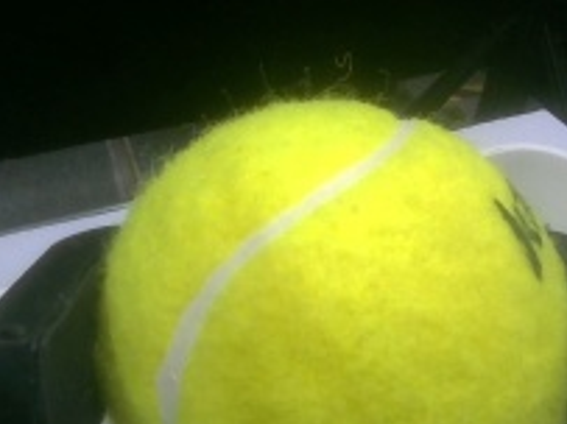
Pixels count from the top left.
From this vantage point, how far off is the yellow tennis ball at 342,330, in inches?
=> 2.6 in
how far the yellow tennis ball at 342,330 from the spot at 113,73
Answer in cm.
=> 113.9 cm
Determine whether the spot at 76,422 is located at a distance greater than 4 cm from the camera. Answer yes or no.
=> Yes
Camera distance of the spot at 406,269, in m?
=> 0.068 m
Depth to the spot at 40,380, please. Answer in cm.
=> 6.6 cm
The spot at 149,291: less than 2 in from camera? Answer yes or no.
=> No
